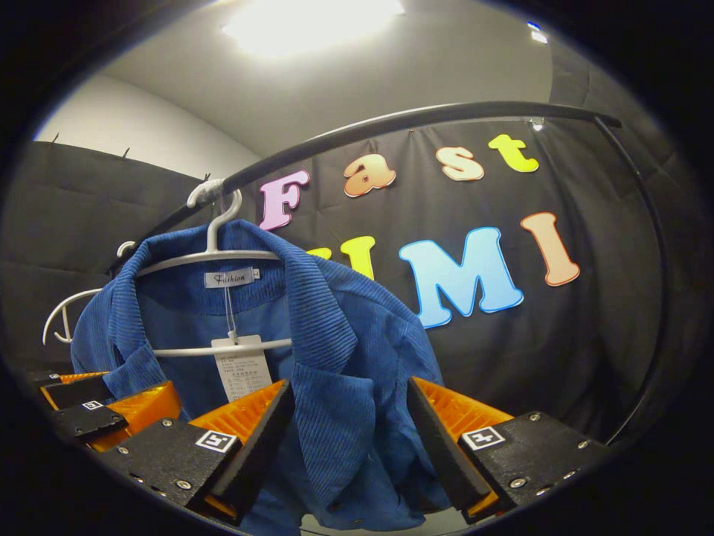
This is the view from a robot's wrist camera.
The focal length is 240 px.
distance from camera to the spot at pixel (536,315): 587mm
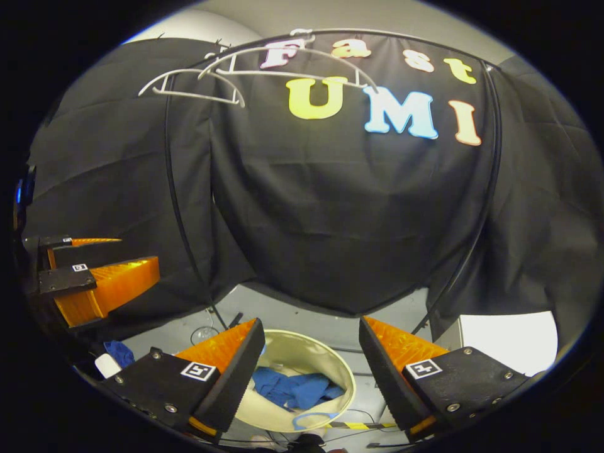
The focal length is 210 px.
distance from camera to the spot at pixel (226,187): 1076mm
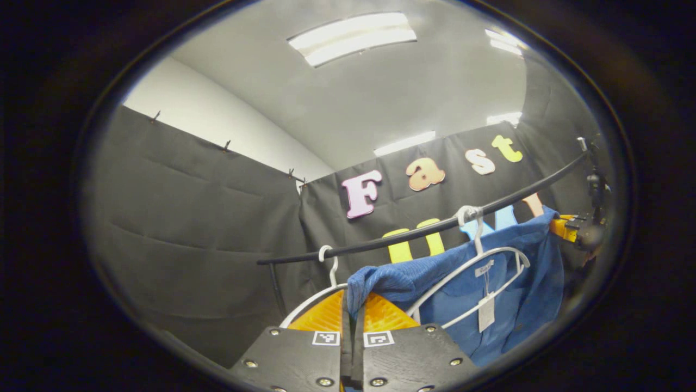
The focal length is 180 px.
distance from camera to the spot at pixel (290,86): 1612mm
